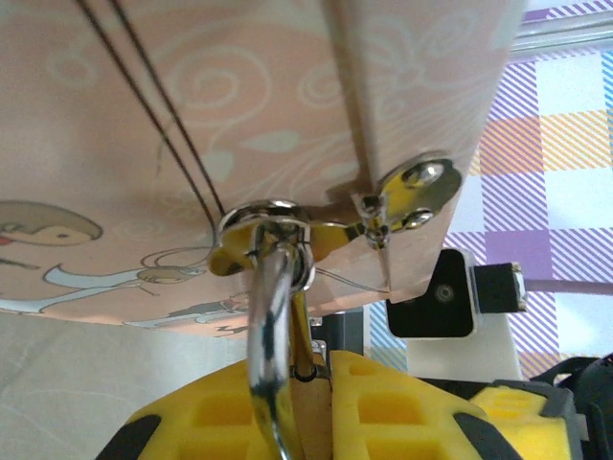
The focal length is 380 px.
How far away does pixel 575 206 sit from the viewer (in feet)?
1.791

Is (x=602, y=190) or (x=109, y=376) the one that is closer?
(x=109, y=376)

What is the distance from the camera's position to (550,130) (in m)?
0.568

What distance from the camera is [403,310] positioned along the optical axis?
18.9cm

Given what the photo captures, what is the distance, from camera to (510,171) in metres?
0.574

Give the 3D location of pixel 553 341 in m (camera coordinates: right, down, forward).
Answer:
(0.359, 0.157, 0.530)

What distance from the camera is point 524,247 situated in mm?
556

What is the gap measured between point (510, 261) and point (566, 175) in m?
0.152

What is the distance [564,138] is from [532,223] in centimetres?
13.9

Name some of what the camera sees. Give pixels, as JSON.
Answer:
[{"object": "silver hasp", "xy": [407, 192]}]

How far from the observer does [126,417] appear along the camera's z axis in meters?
0.168

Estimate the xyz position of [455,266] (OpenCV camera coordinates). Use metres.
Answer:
(0.073, 0.017, 0.176)

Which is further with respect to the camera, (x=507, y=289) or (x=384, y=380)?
(x=507, y=289)

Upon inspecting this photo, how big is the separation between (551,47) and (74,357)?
71.8 cm

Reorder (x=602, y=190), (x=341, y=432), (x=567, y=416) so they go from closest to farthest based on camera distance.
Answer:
(x=341, y=432)
(x=567, y=416)
(x=602, y=190)

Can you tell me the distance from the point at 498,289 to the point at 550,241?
18.41 inches

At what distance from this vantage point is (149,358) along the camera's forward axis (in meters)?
0.185

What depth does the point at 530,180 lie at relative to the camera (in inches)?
22.27
